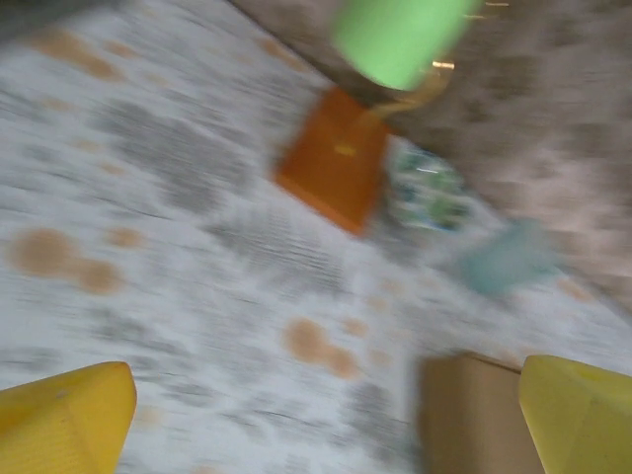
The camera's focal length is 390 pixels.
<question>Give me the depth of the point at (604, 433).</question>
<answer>Approx. 0.066 m</answer>
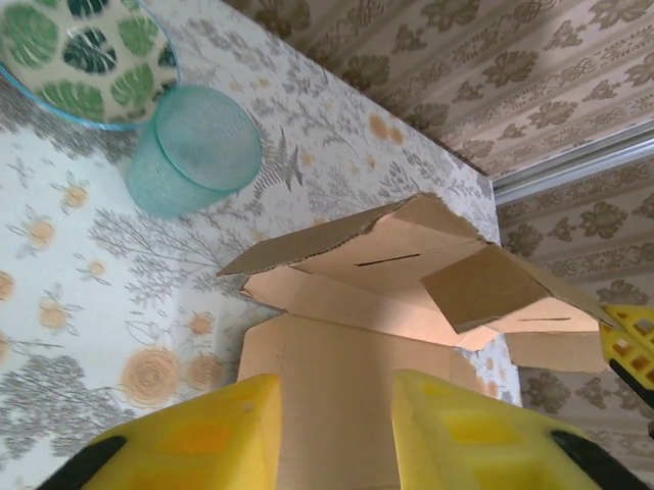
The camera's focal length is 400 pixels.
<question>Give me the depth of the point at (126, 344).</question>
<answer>Approx. 0.288 m</answer>
